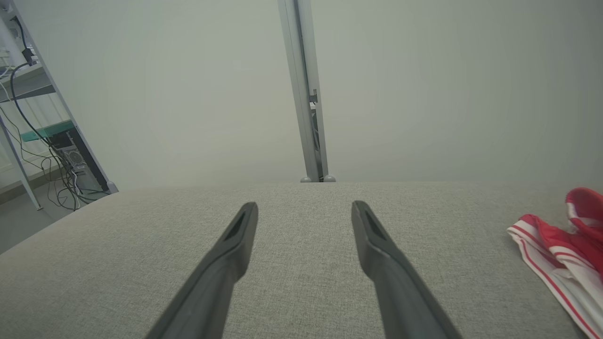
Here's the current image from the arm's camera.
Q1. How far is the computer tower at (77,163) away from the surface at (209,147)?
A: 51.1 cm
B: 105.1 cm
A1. B

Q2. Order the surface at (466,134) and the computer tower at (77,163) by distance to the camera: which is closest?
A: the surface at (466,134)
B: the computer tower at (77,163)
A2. A

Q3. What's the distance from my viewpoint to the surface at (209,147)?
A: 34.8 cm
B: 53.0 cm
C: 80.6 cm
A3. C

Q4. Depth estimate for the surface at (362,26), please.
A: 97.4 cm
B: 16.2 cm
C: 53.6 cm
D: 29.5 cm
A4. C

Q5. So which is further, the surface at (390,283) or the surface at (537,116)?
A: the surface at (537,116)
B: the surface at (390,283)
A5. A

